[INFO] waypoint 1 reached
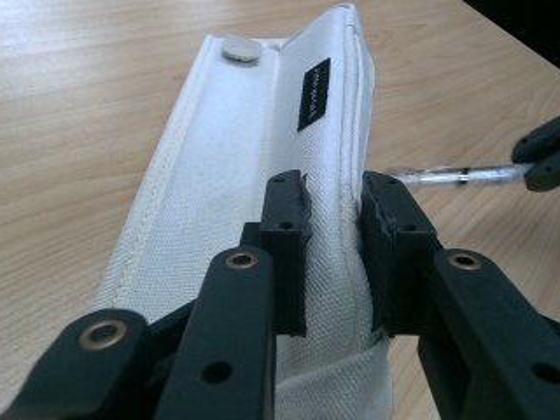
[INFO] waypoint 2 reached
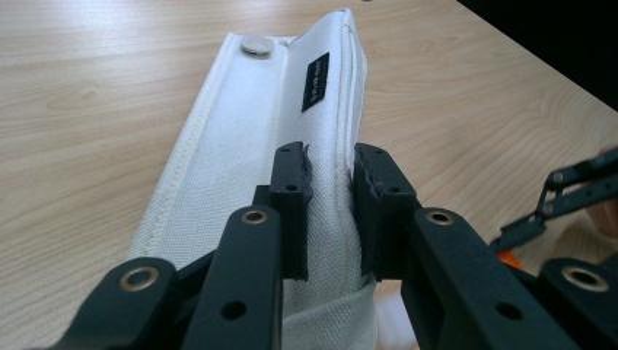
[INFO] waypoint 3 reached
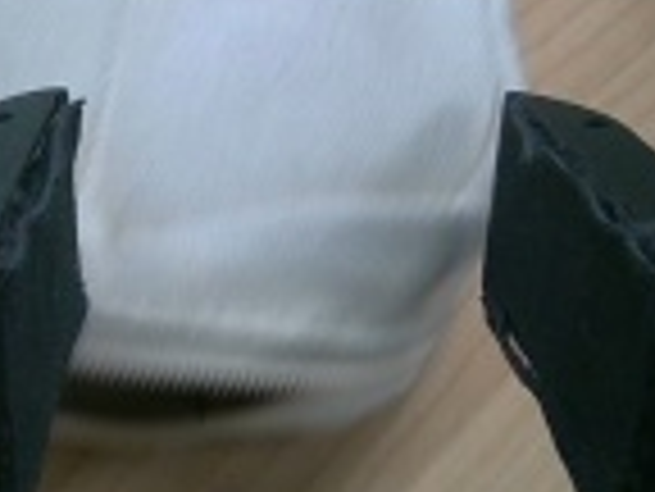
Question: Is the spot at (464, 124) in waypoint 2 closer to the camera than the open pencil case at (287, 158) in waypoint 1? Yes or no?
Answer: No

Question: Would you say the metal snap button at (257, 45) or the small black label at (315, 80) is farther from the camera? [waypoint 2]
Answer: The metal snap button

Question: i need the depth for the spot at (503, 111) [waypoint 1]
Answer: 35.9 cm

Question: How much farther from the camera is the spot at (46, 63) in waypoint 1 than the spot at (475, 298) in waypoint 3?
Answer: 6.5 cm

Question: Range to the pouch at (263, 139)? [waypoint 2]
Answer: 20.7 cm

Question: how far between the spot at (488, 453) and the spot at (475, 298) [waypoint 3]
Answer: 2.7 cm

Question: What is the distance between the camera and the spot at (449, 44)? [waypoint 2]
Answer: 44.6 cm

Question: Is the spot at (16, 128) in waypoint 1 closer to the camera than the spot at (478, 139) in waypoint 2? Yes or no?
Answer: Yes

